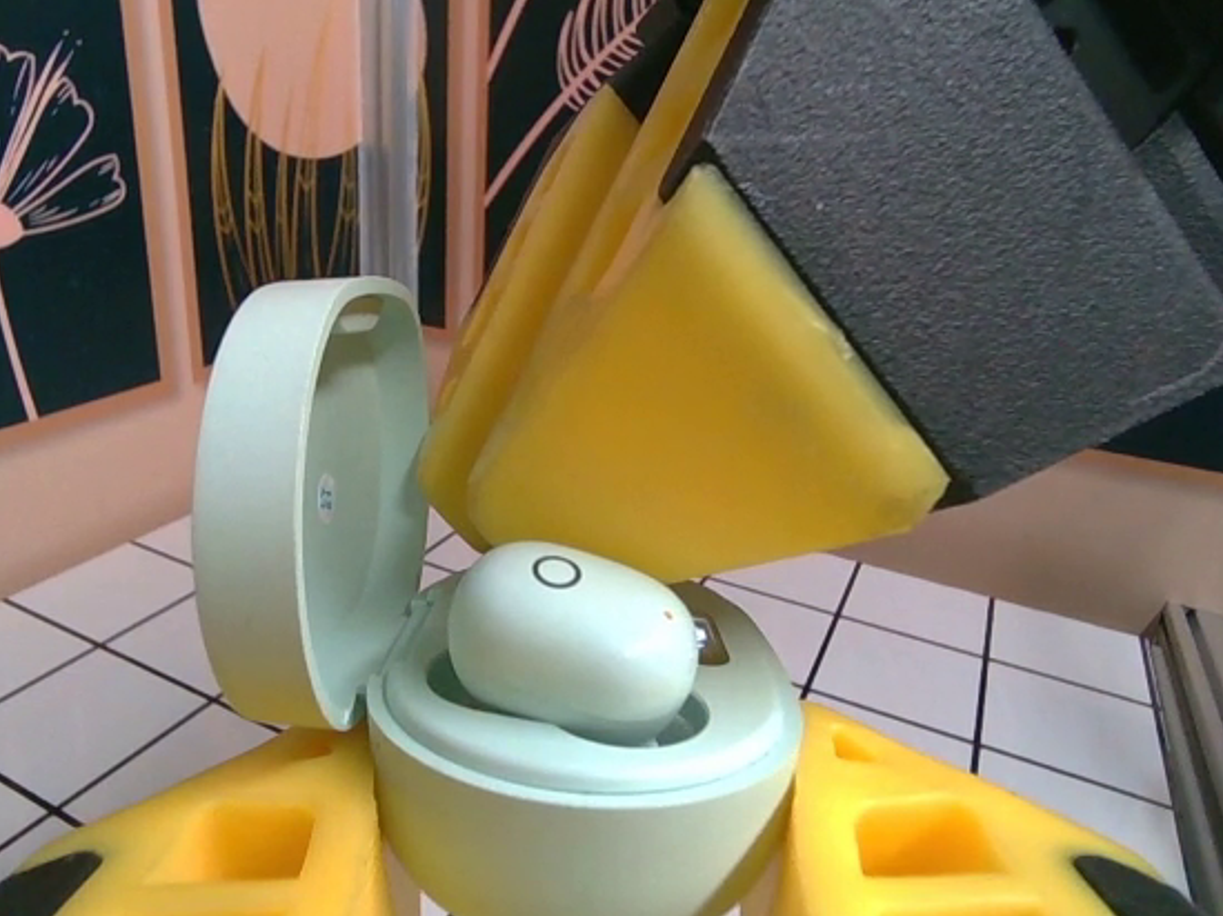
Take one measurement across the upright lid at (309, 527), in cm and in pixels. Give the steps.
Physical size ~ 4.2 cm
Edges: (309, 283), (309, 725)
Size in the image = 725 - 283 = 442 px
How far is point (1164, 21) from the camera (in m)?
0.081
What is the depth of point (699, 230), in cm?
6.4
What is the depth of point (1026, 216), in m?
0.070
